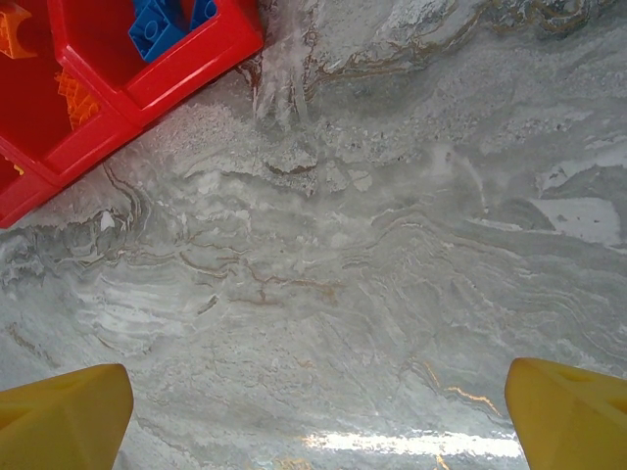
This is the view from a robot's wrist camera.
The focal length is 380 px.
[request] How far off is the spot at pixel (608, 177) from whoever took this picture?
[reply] The spot at pixel (608, 177) sits about 166 mm away.
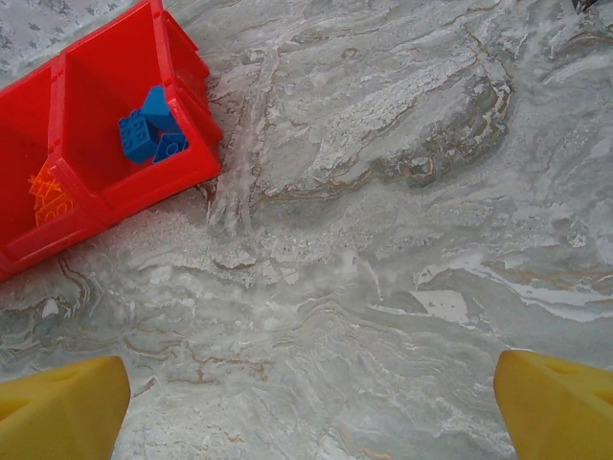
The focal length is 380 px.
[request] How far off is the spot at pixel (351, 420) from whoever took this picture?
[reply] The spot at pixel (351, 420) sits about 235 mm away.
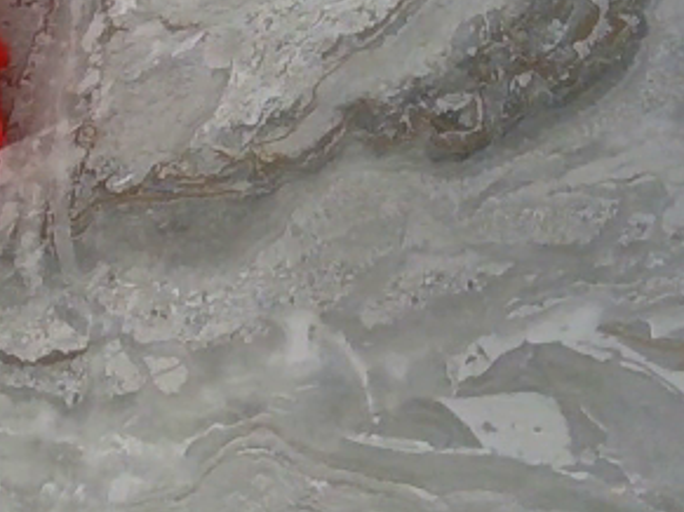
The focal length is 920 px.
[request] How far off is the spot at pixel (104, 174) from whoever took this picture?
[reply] The spot at pixel (104, 174) sits about 333 mm away.
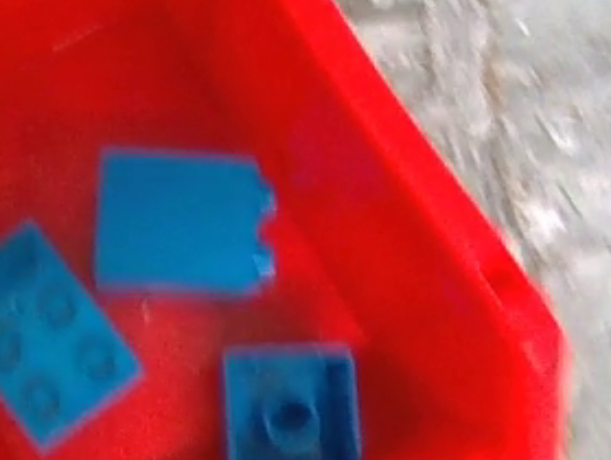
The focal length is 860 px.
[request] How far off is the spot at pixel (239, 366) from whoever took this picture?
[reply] The spot at pixel (239, 366) sits about 209 mm away.
